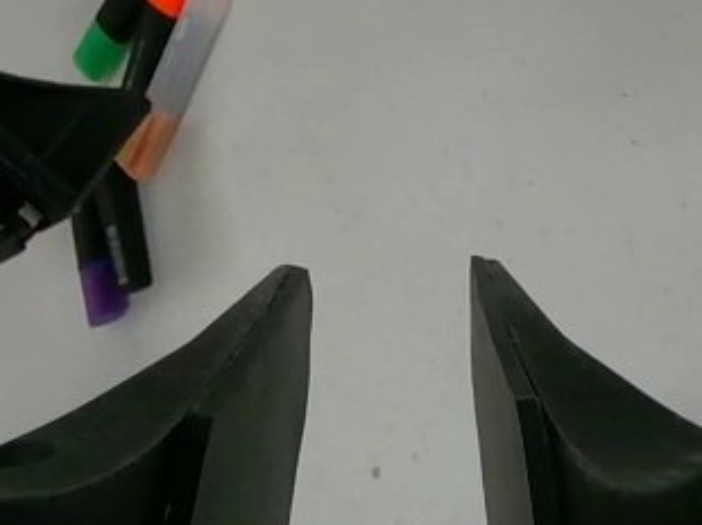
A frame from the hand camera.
How far is the spot at pixel (680, 170) from where the picture was taken? Use millimetres.
295
Is it more than 930 mm from the camera to the spot at pixel (66, 347)? True or false?
False
Find the depth of the spot at pixel (16, 218). Use millimetres.
379
